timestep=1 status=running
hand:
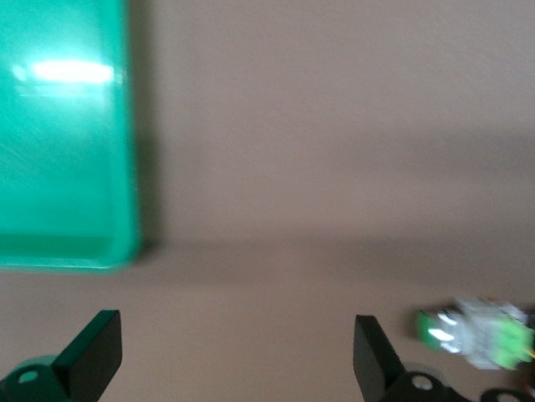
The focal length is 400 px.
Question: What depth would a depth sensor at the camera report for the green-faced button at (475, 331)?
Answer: 10.4 in.

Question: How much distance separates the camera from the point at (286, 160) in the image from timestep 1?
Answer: 10.8 in.

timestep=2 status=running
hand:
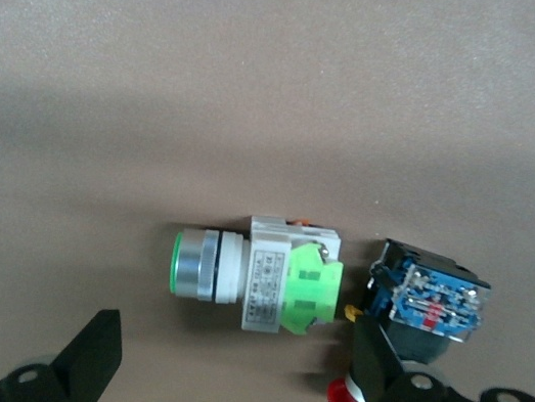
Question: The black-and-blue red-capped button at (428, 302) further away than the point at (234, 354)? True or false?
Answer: False.

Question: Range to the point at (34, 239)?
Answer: 6.4 in.

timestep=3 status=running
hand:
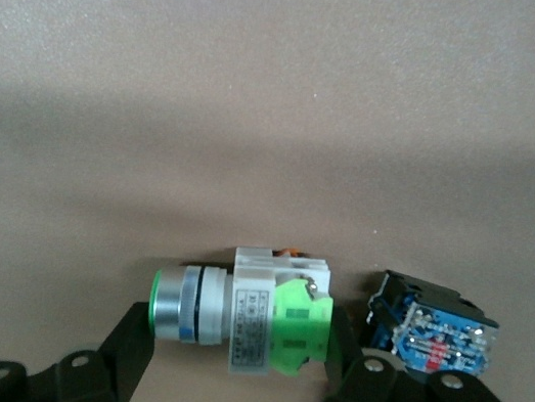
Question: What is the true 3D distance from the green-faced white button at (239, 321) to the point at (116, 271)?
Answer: 2.3 in.

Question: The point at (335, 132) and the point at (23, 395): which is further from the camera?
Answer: The point at (335, 132).

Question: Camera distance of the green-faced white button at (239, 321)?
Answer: 4.9 in.

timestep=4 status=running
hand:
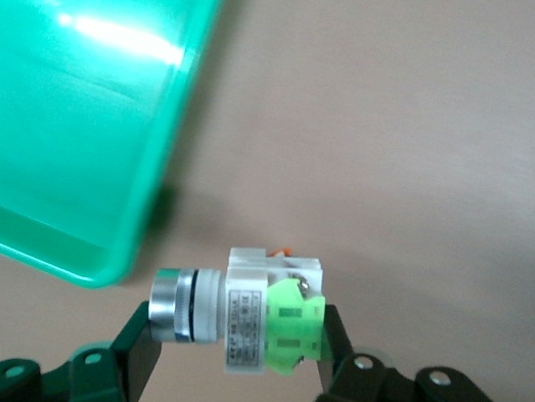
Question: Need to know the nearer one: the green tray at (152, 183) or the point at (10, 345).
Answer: The green tray at (152, 183).

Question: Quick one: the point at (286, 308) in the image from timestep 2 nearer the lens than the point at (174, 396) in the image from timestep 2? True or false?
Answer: True.

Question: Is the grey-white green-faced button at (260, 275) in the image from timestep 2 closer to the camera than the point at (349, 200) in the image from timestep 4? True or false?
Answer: True.

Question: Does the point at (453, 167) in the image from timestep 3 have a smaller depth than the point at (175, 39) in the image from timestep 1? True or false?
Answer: True.

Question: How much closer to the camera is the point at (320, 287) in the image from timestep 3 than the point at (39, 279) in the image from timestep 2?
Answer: 1.4 in.

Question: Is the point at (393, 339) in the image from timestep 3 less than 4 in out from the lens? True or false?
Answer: False.

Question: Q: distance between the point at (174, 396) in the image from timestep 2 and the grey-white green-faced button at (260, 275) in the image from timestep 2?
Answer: 3.6 in.

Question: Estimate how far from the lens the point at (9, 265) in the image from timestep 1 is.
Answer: 11.0 in.

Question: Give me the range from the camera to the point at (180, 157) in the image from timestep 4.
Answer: 10.3 in.

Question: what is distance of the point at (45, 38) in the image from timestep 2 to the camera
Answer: 5.6 in.

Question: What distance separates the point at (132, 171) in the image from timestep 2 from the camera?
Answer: 6.2 in.

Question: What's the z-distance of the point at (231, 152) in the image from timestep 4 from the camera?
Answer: 10.2 in.

